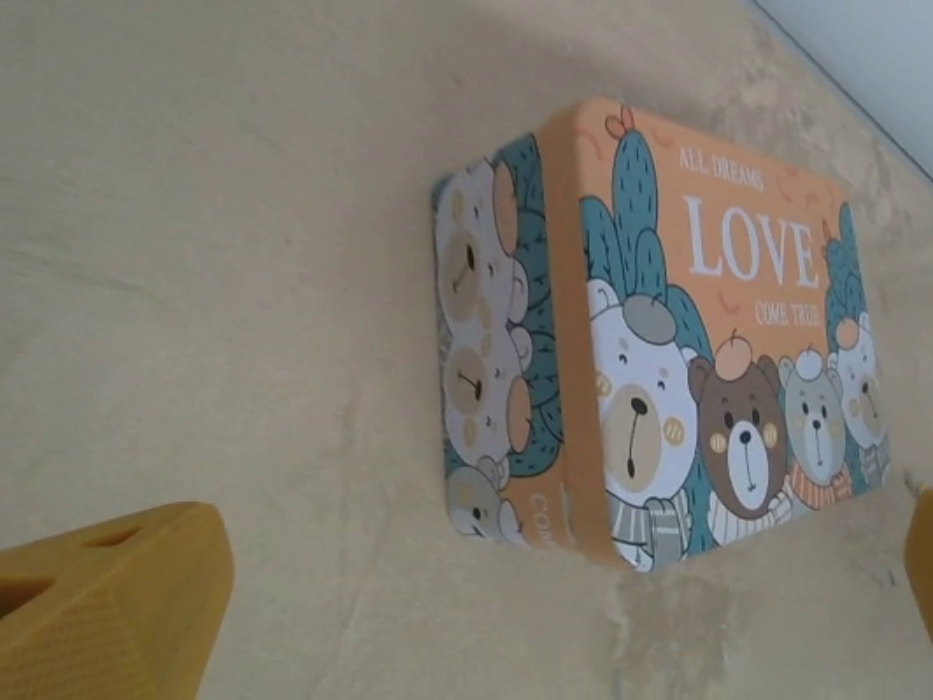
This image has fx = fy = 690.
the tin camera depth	21 centimetres.
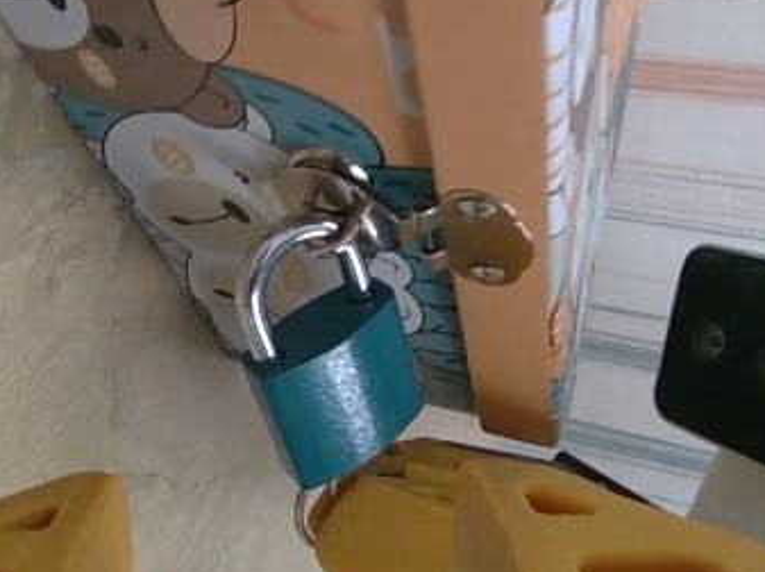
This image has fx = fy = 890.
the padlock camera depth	13 centimetres.
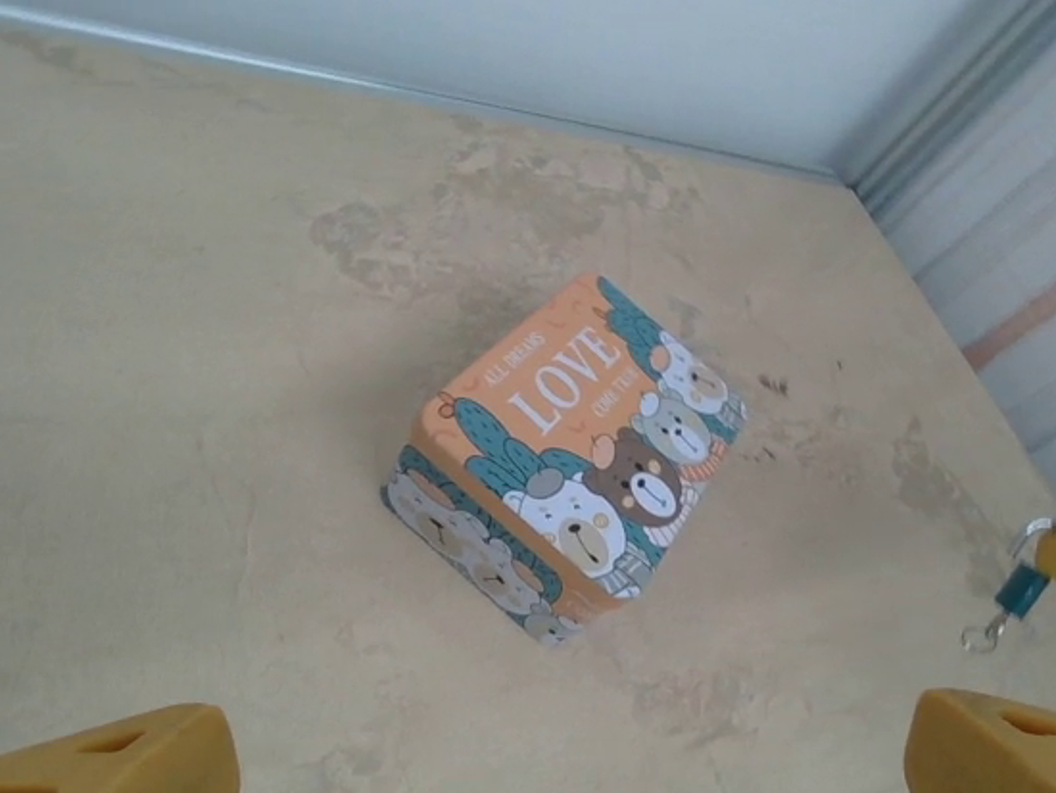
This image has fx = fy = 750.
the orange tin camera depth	35 centimetres.
